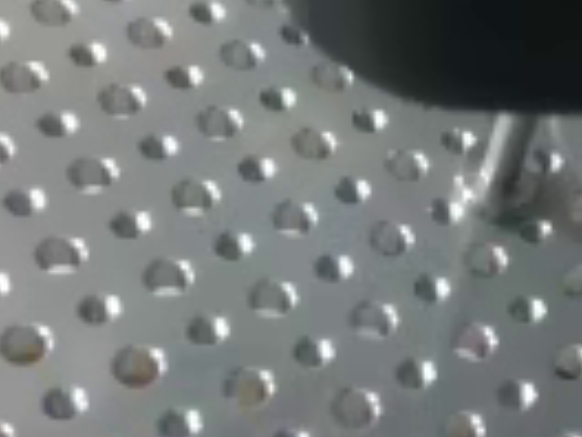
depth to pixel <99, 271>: 26.7 centimeters
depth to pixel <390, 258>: 27.4 centimeters
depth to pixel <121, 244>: 27.1 centimeters
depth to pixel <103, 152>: 28.4 centimeters
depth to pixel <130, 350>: 25.9 centimeters
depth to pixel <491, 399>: 25.7 centimeters
